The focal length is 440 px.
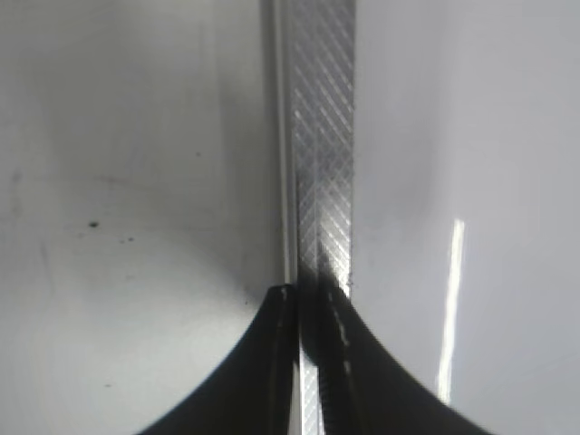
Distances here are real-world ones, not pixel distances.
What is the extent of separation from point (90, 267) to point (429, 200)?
10.3 cm

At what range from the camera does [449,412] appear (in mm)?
66

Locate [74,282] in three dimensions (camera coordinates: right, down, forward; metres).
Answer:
(-0.060, 0.022, 0.126)

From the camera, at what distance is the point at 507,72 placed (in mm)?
136

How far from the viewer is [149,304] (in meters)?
0.133

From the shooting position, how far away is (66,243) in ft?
0.401

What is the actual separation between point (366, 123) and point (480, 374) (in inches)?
4.22

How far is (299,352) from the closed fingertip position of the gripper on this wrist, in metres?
0.005

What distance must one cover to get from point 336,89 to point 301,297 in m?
0.054

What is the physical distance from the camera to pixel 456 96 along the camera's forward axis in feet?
0.439

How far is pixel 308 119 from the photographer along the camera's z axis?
4.27 inches

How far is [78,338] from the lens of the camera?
130 mm

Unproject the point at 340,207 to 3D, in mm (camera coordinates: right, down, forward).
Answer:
(13, 1, 114)

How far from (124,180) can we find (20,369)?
0.063 metres

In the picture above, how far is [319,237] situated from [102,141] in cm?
6.2

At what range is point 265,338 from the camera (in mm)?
89

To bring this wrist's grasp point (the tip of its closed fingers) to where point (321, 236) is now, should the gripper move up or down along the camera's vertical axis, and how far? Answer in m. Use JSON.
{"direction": "up", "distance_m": 0.027}

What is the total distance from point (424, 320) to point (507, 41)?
0.093m

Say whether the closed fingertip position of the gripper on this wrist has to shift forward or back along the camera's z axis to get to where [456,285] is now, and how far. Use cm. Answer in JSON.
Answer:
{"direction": "forward", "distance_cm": 3.4}

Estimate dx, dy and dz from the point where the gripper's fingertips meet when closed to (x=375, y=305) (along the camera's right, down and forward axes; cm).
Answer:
(2.6, -0.1, 2.8)

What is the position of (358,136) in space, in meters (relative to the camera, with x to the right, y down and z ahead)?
(0.020, -0.019, 0.129)

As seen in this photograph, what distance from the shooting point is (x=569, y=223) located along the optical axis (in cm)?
15.9
